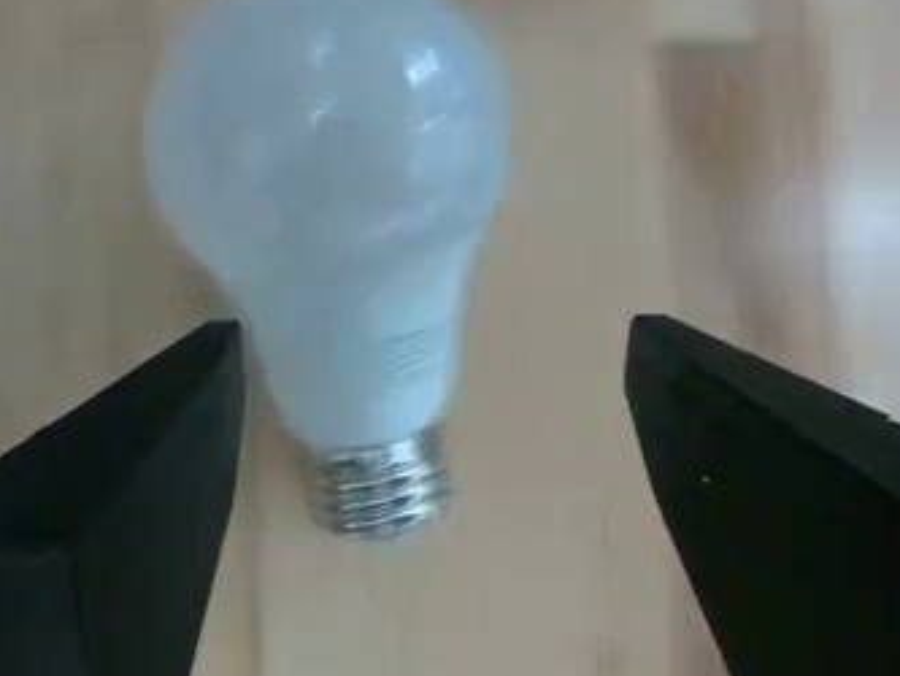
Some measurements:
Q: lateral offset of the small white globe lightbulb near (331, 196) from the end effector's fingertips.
1.7 centimetres left
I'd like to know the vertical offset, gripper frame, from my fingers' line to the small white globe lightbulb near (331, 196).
0.9 centimetres up
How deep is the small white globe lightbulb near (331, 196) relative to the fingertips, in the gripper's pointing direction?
approximately 3.5 centimetres
